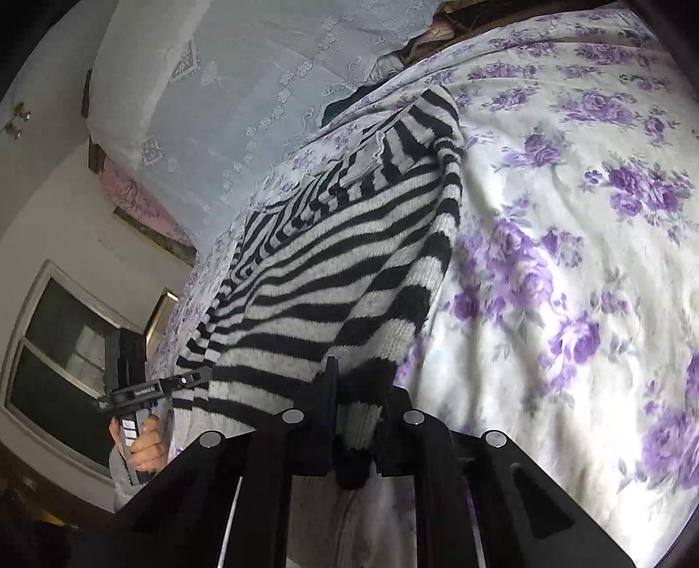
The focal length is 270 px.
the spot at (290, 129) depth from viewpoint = 0.713 meters
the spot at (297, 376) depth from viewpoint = 0.154 meters
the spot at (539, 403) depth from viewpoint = 0.070 meters
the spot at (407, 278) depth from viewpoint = 0.125 meters
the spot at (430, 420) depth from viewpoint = 0.077 meters
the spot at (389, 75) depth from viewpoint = 0.504 meters
